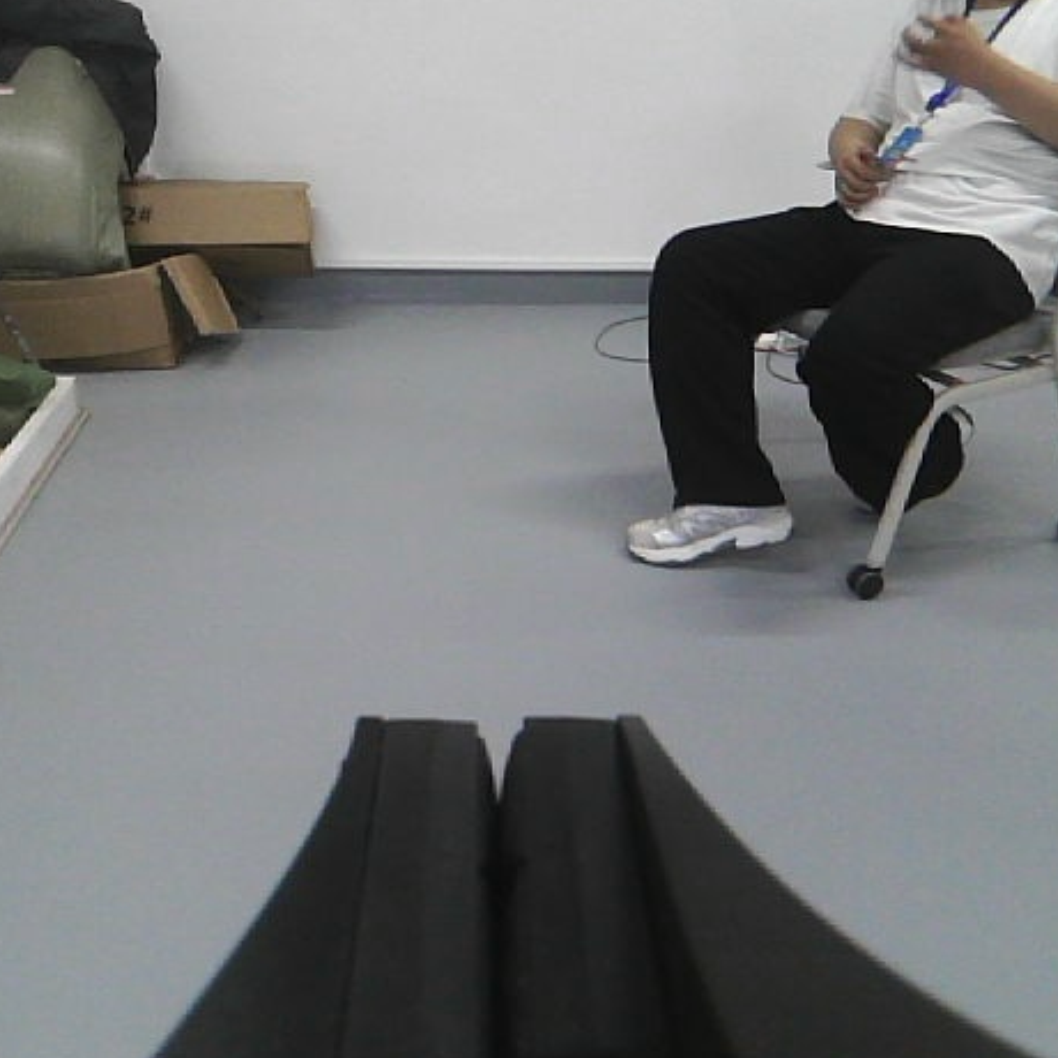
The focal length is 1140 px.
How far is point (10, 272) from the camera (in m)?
2.638
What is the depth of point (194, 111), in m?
3.062
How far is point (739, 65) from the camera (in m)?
3.063
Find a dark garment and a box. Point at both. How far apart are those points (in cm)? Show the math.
Dark garment: at (909, 295), depth ≈ 173.8 cm
Box: at (247, 226), depth ≈ 291.9 cm
Difference across the image ≈ 132.2 cm
Depth difference = 291.9 - 173.8 = 118.1 cm
Straight-line distance = sqrt(difference across the image^2 + depth difference^2) = sqrt(132.2^2 + 118.1^2) = 177.3 cm
